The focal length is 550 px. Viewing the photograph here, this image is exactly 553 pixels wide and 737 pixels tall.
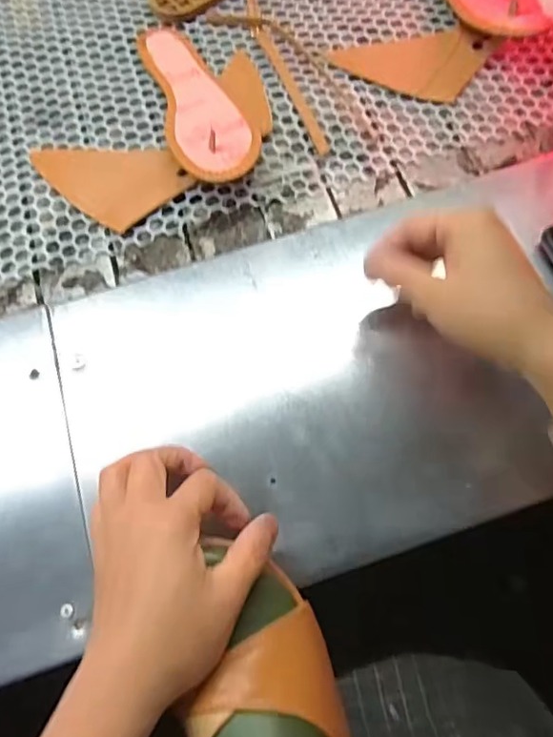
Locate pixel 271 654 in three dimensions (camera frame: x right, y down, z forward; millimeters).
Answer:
(-3, 150, 304)

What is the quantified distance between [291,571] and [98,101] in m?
0.458

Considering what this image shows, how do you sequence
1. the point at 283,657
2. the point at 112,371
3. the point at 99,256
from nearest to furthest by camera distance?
the point at 283,657 → the point at 112,371 → the point at 99,256

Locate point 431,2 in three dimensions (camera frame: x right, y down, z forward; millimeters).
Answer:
(160, -379, 549)

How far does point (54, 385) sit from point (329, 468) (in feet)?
0.665

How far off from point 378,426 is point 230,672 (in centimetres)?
17.0

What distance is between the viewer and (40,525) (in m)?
0.360

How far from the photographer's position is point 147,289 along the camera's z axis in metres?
0.419

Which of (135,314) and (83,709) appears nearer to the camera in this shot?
(83,709)

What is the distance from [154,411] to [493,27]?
18.68 inches

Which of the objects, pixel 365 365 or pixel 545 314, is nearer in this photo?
pixel 545 314

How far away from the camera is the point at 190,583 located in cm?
27.9

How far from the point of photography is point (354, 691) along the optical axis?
421 millimetres

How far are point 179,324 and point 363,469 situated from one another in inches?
6.57

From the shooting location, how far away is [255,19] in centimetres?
54.4

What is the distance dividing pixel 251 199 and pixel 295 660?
0.343 meters

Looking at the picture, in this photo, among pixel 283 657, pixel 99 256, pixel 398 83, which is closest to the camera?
pixel 283 657

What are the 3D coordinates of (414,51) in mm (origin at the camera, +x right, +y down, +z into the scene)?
(136, -315, 529)

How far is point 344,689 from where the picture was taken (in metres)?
0.422

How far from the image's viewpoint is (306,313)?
1.330 ft

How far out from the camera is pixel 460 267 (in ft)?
1.009

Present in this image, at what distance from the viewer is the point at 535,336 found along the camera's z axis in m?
0.286

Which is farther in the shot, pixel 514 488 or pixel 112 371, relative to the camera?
pixel 112 371
